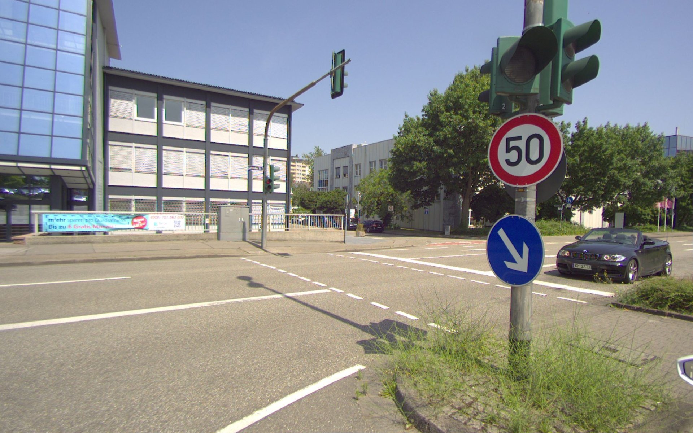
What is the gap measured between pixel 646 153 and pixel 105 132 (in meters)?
57.0

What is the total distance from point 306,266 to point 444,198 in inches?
1506

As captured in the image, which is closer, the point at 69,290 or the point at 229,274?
the point at 69,290

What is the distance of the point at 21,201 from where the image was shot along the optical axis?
56.9ft

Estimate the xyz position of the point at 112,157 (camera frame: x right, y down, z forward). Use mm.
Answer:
(-16175, -4073, 24231)

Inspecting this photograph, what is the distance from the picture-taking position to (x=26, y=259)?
32.9ft

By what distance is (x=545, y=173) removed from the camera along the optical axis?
2.87 m

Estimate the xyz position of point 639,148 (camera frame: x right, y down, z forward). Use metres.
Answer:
(38.97, -9.16, 47.72)

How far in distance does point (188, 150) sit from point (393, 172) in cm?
1840

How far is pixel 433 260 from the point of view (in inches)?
471

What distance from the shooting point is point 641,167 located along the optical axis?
145 ft

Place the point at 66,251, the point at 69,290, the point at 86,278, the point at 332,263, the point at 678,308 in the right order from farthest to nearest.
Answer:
the point at 66,251 → the point at 332,263 → the point at 86,278 → the point at 69,290 → the point at 678,308

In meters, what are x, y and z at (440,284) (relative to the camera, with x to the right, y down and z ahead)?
(2.01, 1.40, 7.86)

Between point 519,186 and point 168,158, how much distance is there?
90.2 ft

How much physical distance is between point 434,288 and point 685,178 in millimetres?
69379

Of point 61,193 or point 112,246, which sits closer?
point 112,246

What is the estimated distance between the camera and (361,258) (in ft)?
39.8

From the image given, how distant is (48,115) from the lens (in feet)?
63.9

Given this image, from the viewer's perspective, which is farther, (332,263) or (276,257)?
(276,257)

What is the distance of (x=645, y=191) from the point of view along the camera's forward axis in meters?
44.7

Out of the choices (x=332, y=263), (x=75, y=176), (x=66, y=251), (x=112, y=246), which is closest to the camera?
(x=332, y=263)

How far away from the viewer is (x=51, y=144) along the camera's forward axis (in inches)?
954

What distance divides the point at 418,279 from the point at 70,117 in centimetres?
2188
